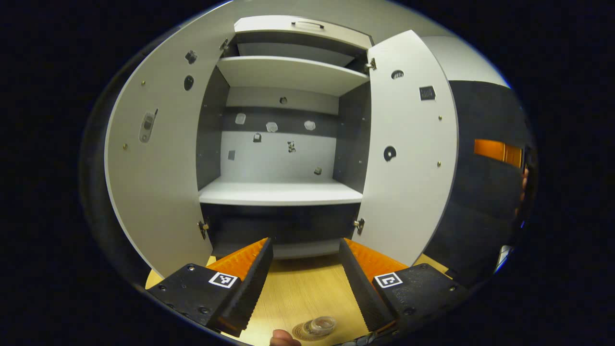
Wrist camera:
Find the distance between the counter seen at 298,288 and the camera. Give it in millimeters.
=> About 326 millimeters from the camera.
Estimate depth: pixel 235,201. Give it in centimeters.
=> Its depth is about 32.4 centimeters.
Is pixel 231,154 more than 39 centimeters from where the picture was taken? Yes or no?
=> yes
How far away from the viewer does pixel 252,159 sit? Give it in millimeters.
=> The depth is 581 millimeters.
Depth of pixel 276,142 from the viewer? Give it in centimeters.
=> I'd estimate 58.6 centimeters.
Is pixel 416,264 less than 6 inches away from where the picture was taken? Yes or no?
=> no
